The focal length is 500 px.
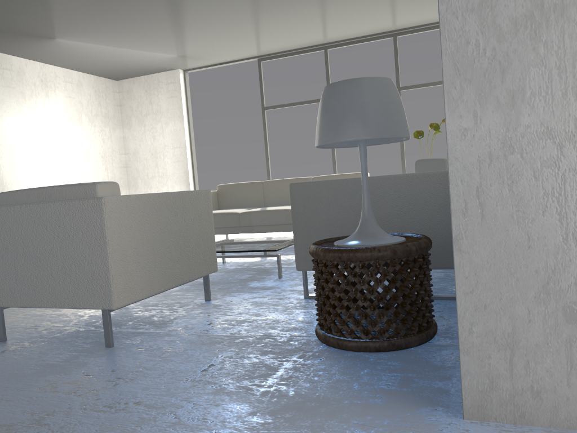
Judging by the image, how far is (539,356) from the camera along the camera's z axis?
3.61 feet

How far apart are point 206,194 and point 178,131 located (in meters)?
5.49

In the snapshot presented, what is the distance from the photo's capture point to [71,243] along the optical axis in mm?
1974

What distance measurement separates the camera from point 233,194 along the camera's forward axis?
5.51 m

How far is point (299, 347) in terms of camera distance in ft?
5.88

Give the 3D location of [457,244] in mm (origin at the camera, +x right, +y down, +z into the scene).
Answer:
(387, 64, 1142)

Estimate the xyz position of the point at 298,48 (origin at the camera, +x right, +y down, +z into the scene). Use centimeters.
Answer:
(15, -237, 705)

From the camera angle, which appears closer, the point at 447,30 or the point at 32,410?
the point at 447,30

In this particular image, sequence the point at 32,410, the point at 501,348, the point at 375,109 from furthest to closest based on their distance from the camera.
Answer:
the point at 375,109 > the point at 32,410 > the point at 501,348

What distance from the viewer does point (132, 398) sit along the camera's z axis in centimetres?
145

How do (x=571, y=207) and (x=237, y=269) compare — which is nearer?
(x=571, y=207)

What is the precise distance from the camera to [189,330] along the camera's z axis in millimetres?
2124

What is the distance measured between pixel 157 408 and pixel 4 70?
6.25 metres

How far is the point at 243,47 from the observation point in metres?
6.80

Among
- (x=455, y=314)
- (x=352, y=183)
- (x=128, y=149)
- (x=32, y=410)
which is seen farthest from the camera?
(x=128, y=149)

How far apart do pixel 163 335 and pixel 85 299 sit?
1.13 ft

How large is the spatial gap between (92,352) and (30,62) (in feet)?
19.4

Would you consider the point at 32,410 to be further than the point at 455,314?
No

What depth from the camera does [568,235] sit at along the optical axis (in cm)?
106

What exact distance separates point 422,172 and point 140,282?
131cm

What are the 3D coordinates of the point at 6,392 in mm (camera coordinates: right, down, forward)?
(-891, 556, 1579)

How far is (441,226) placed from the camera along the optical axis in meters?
2.21

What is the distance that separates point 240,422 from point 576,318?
0.81m
